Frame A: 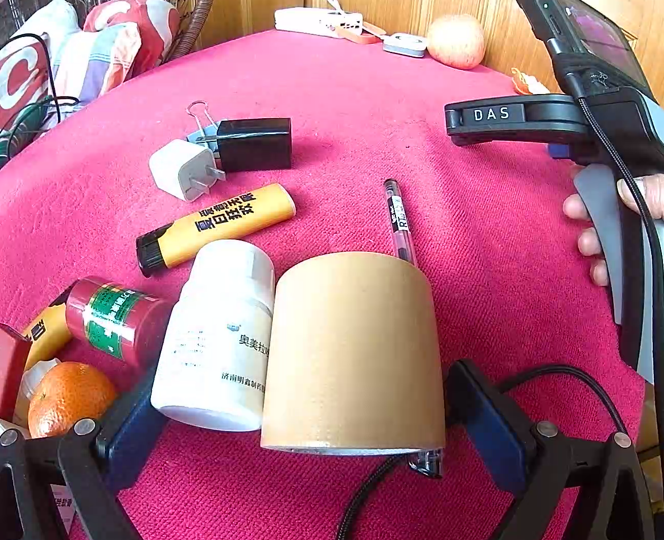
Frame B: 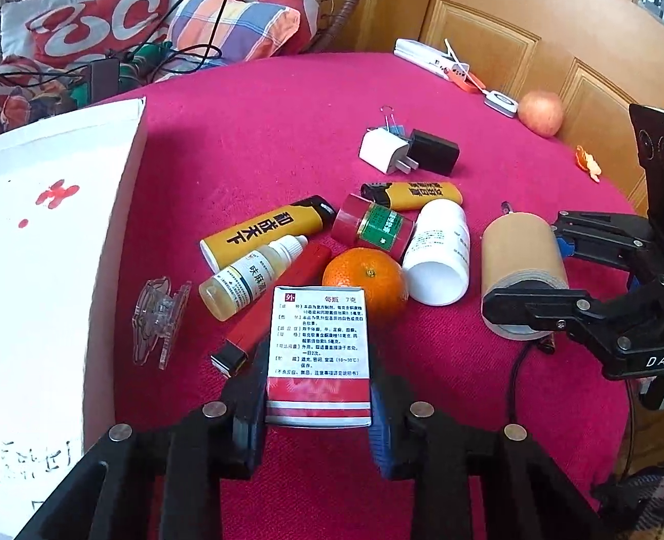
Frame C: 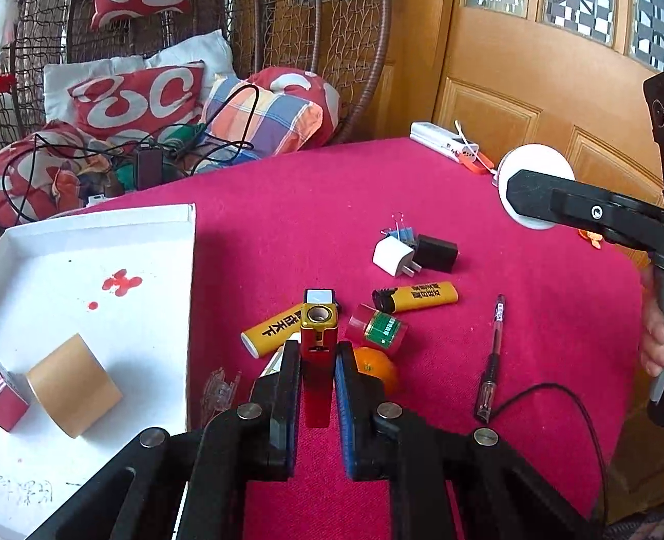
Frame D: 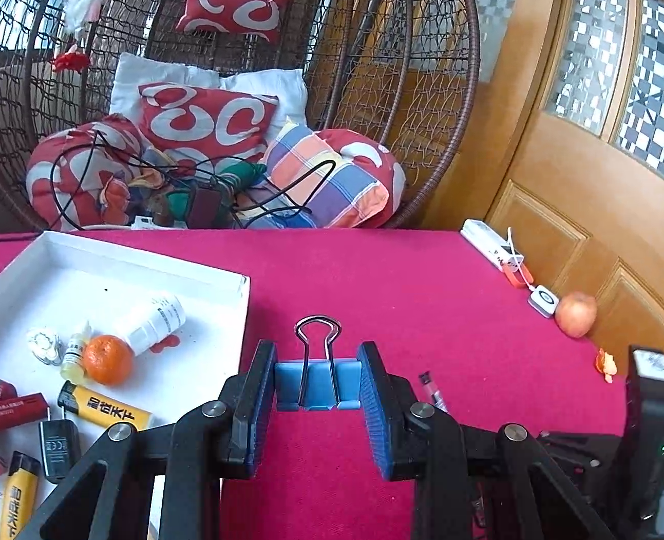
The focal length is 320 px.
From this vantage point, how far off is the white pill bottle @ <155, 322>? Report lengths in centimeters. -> approx. 22.5 centimetres
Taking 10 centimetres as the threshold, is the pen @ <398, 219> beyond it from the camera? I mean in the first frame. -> yes
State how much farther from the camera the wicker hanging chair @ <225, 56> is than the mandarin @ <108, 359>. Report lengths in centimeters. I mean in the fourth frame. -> approx. 60.5 centimetres
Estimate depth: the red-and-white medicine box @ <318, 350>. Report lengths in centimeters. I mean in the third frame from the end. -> approx. 9.6 centimetres
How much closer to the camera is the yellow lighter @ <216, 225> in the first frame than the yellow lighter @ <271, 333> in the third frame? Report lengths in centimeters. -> 8.2 centimetres
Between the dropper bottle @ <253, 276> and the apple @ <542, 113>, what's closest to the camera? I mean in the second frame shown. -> the dropper bottle
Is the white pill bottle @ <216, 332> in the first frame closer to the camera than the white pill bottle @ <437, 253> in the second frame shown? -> yes
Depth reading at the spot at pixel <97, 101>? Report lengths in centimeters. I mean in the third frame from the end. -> approx. 27.7 centimetres
